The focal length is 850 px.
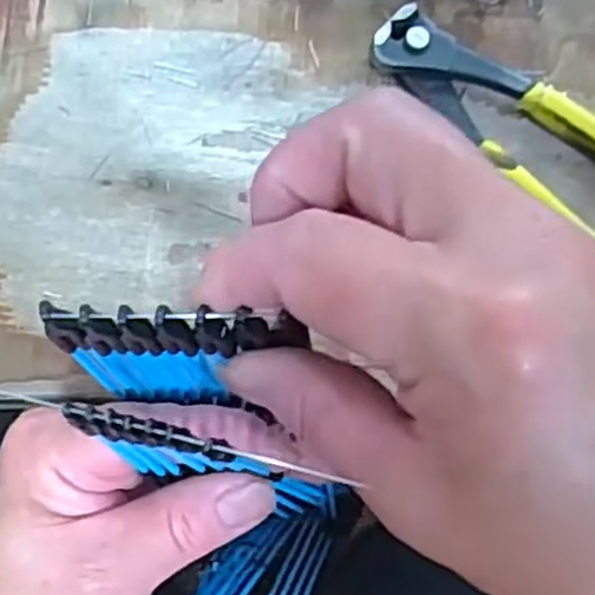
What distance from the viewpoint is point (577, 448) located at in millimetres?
145

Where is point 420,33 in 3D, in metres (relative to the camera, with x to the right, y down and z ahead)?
(0.047, -0.104, 0.361)

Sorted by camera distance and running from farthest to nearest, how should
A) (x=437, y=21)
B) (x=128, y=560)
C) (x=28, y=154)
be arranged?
(x=437, y=21) > (x=28, y=154) > (x=128, y=560)

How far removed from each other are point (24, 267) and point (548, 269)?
224mm

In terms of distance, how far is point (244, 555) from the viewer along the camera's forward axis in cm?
32.8

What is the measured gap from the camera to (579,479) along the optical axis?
0.479 ft

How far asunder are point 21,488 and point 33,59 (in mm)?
203

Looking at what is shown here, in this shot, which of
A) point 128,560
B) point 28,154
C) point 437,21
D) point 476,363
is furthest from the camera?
point 437,21

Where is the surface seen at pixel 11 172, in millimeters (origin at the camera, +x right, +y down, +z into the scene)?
(-114, -49, 334)

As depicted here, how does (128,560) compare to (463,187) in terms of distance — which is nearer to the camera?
(463,187)

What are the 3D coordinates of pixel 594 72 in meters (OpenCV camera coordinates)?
(0.121, -0.091, 0.382)

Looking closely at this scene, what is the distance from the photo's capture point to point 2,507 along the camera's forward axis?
0.717 feet

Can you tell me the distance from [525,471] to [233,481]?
9.6cm

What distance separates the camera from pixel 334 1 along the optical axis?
38.1cm

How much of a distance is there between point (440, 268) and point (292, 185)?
0.132 ft

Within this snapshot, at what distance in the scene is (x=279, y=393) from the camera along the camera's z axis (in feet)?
0.606

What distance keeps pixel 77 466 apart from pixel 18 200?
14.7cm

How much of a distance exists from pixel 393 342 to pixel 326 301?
0.014 m

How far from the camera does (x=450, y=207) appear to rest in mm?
161

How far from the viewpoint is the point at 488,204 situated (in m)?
0.160

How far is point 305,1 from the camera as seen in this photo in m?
0.379

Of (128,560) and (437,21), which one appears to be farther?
(437,21)

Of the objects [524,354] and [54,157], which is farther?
[54,157]
